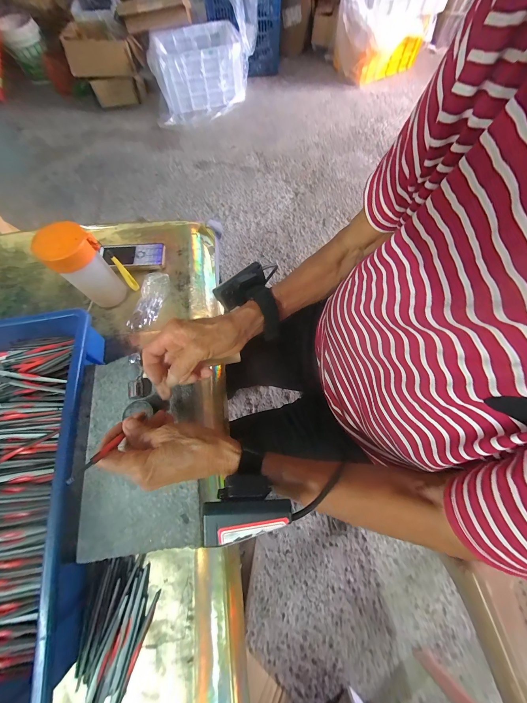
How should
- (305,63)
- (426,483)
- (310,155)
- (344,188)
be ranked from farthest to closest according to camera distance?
(305,63)
(310,155)
(344,188)
(426,483)

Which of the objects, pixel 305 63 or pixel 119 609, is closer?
pixel 119 609

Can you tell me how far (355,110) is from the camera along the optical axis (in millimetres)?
1605

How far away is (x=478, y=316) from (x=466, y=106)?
135 mm

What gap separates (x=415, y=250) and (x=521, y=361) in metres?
0.107

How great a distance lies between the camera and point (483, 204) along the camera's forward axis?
147mm

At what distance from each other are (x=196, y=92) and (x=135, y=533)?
2.340m

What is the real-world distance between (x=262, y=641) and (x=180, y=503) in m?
0.715

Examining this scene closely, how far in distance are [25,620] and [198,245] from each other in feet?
1.916

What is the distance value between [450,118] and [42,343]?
1.729 ft

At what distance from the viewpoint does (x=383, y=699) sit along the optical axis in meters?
0.617

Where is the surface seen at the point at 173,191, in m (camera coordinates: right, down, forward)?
(-0.506, -0.894, 1.389)

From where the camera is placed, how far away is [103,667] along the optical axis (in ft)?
0.846

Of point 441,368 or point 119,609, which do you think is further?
point 119,609

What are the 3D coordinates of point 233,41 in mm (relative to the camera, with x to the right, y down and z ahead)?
(-183, -1873, 1497)

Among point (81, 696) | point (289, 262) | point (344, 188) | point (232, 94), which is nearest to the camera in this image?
point (81, 696)

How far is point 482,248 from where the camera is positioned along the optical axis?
0.152m

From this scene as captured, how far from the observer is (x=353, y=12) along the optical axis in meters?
1.414

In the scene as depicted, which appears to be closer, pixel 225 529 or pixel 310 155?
pixel 225 529

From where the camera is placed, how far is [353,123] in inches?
60.72

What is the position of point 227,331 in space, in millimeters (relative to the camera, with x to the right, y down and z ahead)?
(-38, -21, 262)

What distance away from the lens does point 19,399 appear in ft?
1.094

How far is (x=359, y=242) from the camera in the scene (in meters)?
0.305
